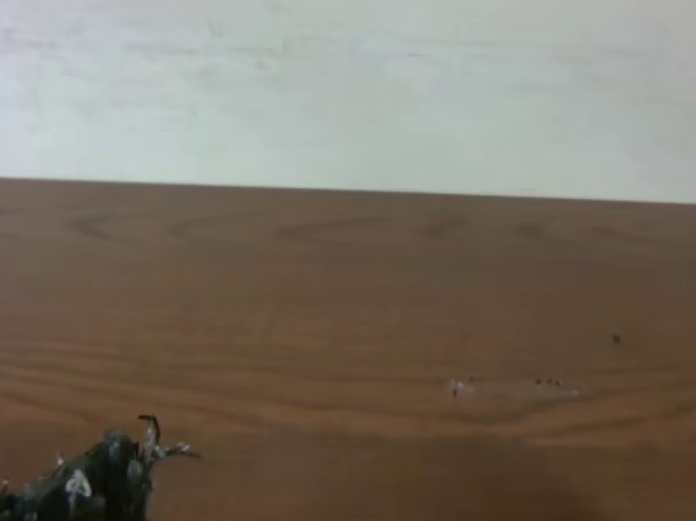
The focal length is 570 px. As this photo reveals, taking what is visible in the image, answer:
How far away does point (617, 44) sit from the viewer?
0.516m

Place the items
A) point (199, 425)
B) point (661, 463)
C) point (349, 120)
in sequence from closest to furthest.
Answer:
point (661, 463), point (199, 425), point (349, 120)

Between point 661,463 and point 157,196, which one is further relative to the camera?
point 157,196

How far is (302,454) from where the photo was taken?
31.2cm

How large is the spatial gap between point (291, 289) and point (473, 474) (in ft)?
0.712

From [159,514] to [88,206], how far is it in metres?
0.400

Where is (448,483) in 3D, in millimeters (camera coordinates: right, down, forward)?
(52, 116, 289)

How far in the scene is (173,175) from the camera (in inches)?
25.37

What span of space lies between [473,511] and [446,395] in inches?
3.28

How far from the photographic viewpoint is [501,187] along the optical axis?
599 millimetres

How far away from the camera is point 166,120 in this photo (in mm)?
617

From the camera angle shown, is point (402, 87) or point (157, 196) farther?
point (157, 196)

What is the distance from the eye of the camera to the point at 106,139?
63.7cm

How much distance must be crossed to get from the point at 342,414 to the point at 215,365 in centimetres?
9.6

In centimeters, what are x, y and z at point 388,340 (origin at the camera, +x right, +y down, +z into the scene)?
(2.9, 5.6, 39.6)

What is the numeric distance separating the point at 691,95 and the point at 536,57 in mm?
159

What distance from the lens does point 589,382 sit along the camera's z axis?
1.146 feet

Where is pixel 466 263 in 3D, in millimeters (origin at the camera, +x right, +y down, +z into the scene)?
(103, 2, 485)

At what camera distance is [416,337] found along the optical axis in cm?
39.8

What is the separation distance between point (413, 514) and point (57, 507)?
22.6 cm

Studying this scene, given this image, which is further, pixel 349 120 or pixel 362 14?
pixel 349 120

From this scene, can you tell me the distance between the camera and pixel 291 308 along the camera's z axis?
0.435 m

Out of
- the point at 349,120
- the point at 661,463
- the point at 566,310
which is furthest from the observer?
the point at 349,120
